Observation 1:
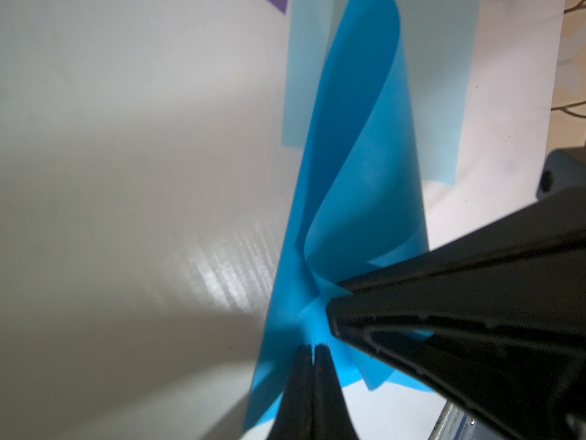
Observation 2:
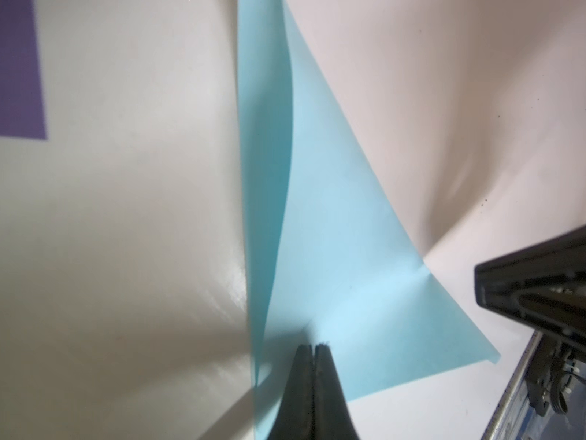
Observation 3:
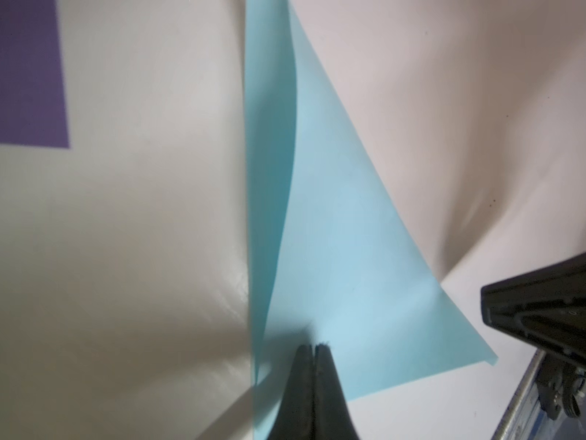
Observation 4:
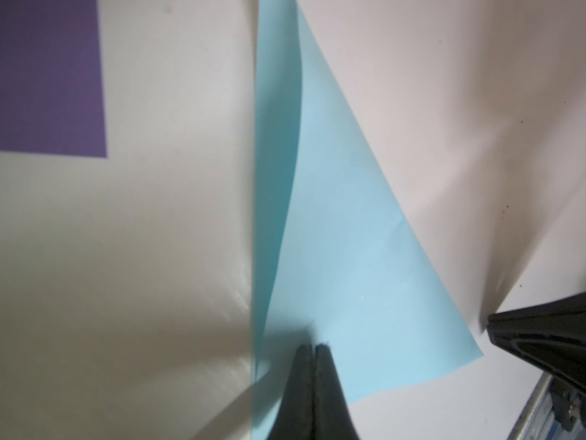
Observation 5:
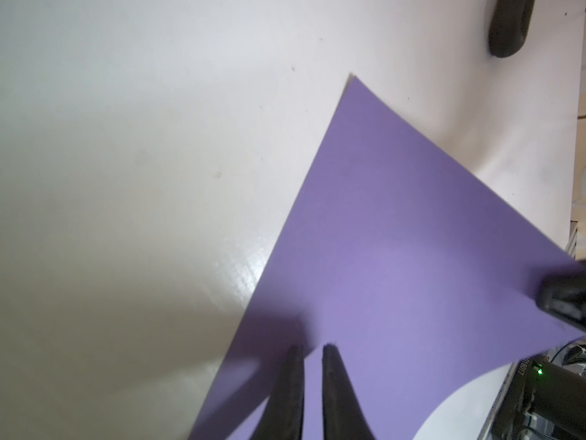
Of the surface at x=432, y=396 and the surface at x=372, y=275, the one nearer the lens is the surface at x=372, y=275.
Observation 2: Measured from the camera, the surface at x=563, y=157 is 215mm away.
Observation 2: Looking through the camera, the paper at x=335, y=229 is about 96mm away.
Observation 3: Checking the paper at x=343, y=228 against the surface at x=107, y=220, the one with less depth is the surface at x=107, y=220.
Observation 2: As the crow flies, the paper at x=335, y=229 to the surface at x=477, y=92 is 119mm.
